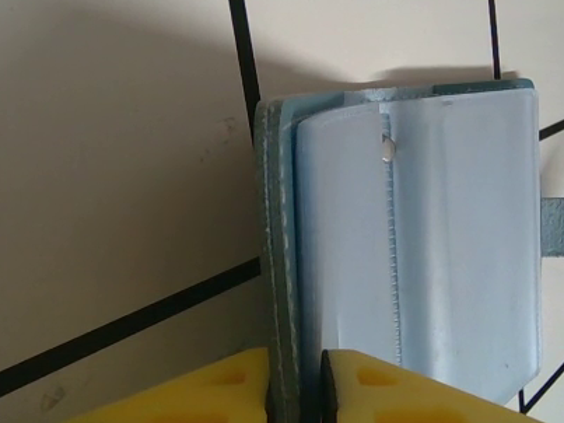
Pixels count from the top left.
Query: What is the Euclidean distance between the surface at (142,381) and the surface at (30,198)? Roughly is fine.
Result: Around 4cm.
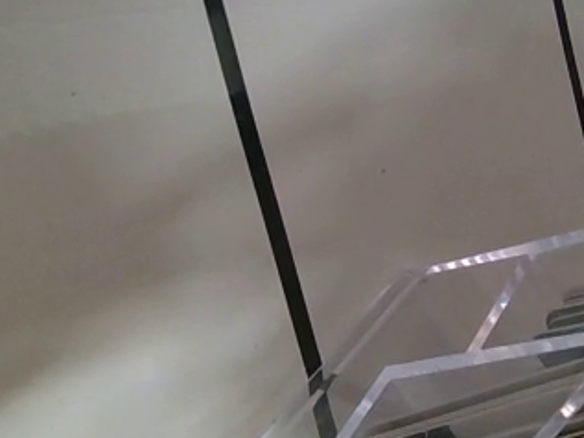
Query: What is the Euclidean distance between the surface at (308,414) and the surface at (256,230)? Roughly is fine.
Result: Around 4cm.
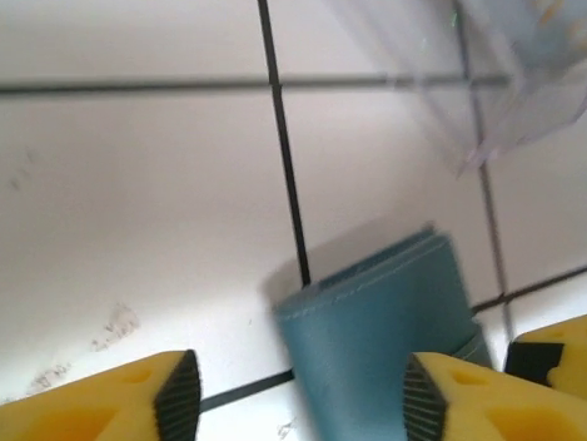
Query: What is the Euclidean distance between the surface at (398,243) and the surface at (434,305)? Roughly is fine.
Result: Around 3cm.
